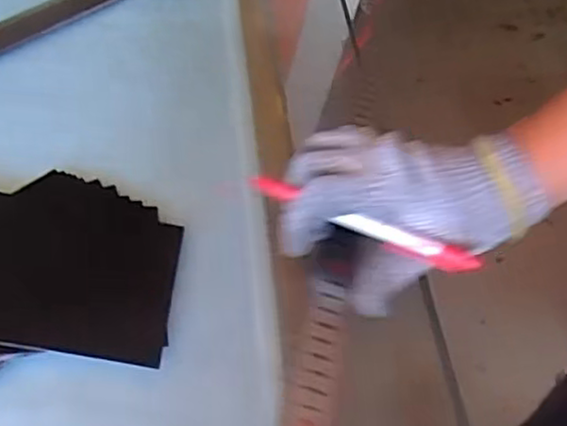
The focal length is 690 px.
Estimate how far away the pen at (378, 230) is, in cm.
40.3
